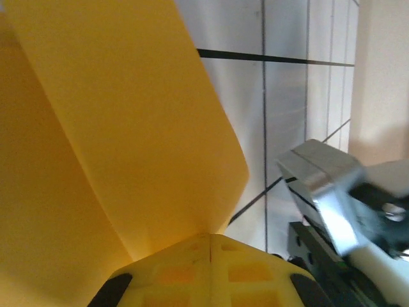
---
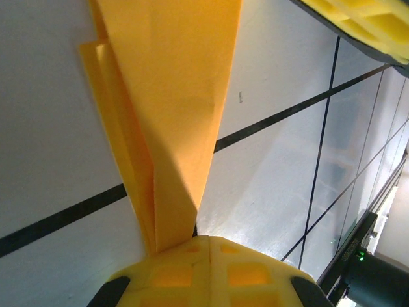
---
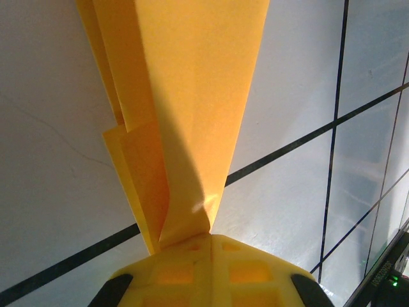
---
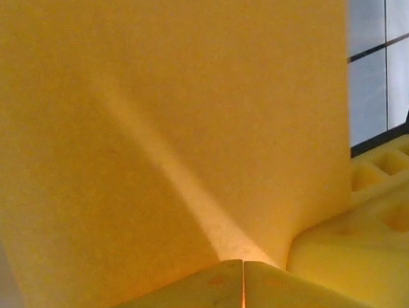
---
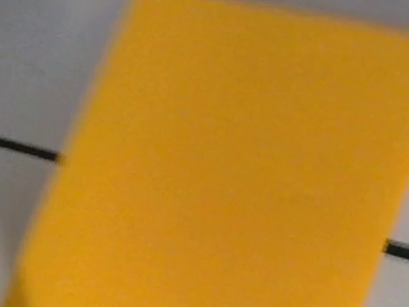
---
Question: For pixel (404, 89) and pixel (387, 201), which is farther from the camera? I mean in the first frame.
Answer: pixel (404, 89)

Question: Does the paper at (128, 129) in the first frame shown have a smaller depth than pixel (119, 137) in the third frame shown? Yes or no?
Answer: no

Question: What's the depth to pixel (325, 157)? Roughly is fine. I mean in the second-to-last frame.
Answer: roughly 11 centimeters

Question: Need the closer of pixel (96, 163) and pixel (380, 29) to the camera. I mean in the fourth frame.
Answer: pixel (96, 163)

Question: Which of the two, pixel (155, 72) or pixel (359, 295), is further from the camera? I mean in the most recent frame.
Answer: pixel (155, 72)

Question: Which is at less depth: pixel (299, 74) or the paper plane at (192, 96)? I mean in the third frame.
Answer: the paper plane at (192, 96)

